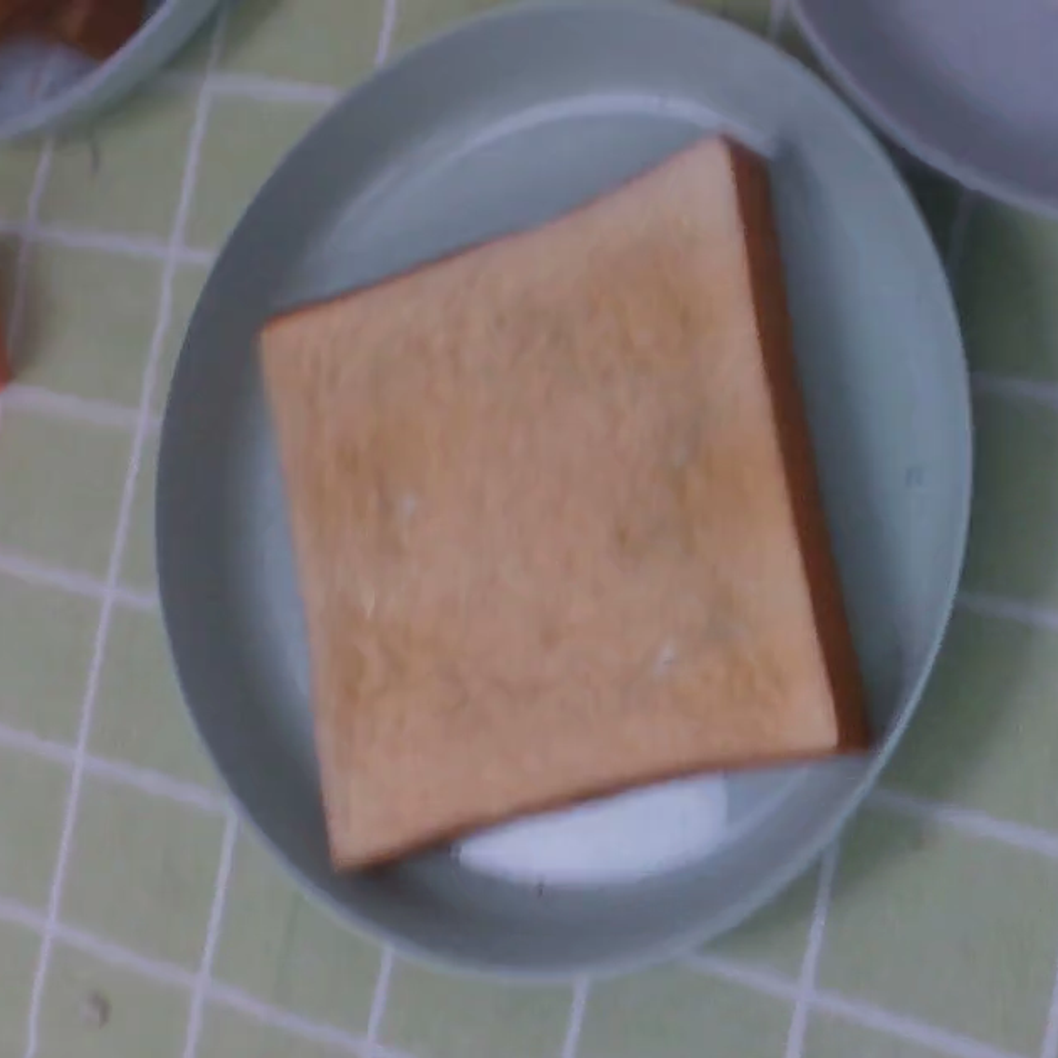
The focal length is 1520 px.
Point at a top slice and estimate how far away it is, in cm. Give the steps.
Location: (566, 573)
Edges: (498, 240), (600, 793)
Span in pixels = sqrt((600 - 498)^2 + (793 - 240)^2) = 562 px
Real span: about 11.7 cm
Distance = focal length * real span / span in pixels = 1520 * 11.7 / 562 = 31.6 cm
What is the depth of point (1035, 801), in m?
0.286
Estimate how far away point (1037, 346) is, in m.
0.291
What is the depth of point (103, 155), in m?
0.384
